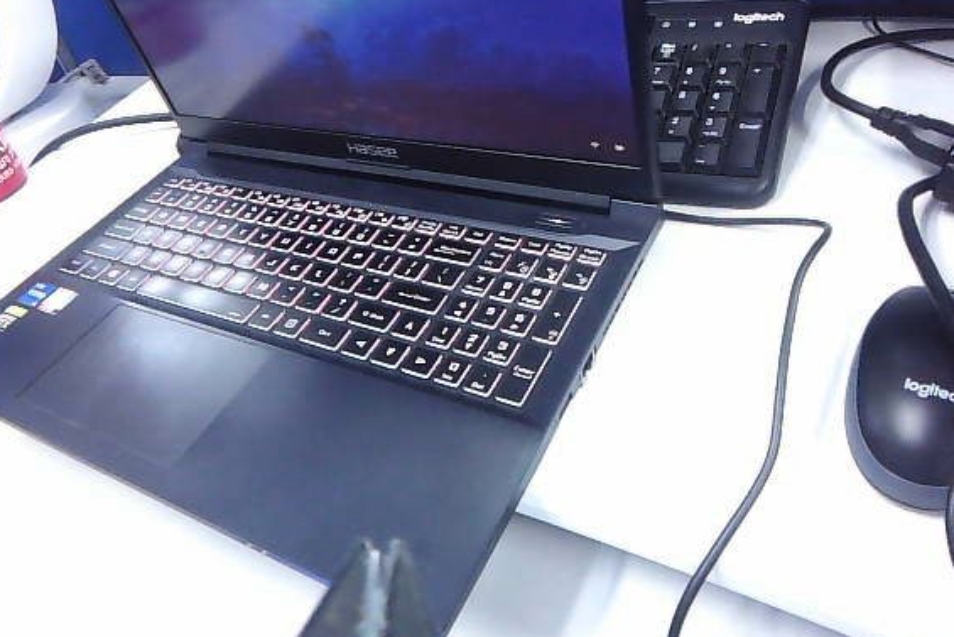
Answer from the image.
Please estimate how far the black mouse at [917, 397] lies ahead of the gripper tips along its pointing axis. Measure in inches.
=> Still 5.7 inches.
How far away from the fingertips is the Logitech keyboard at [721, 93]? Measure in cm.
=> That's about 40.6 centimeters.
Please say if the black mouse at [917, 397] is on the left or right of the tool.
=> I'm going with right.
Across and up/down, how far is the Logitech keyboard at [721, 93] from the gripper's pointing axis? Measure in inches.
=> The gripper should go 6.2 inches to the right and 2.8 inches down.
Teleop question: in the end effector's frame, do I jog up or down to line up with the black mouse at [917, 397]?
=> For pointing at the black mouse at [917, 397], the required vertical shift in the gripper frame is down.
